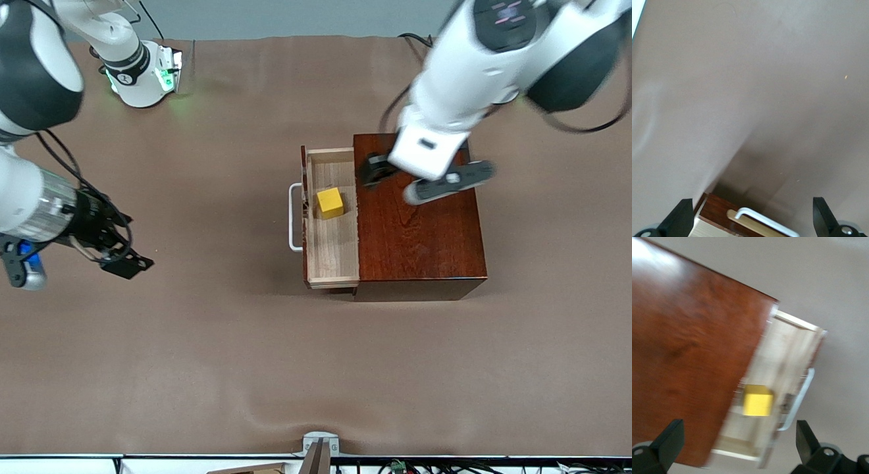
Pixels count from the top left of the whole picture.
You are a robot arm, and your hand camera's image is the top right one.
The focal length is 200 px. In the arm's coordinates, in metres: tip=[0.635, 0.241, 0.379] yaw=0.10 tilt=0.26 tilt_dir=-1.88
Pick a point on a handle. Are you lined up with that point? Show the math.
Handle: at (766, 222)
Spot straight below the gripper: (776, 98)
Gap right in the picture ≈ -0.014 m
Gap up in the picture ≈ -0.258 m
Picture right, in the arm's axes = (cos(yaw), sin(yaw)) = (cos(0.10), sin(0.10)) = (0.995, 0.100)
Picture up, in the arm's axes = (-sin(yaw), cos(yaw)) = (-0.100, 0.995)
Move = gap right × picture right + gap up × picture up = -0.014 × (0.995, 0.100) + (-0.258) × (-0.100, 0.995) = (0.012, -0.258) m
Goal = tip + move = (0.635, 0.241) + (0.012, -0.258) = (0.647, -0.017) m
Distance to move = √(0.012² + (-0.258)²) = 0.258 m
Lined up (within 0.02 m)? 0.258 ≥ 0.02, so no
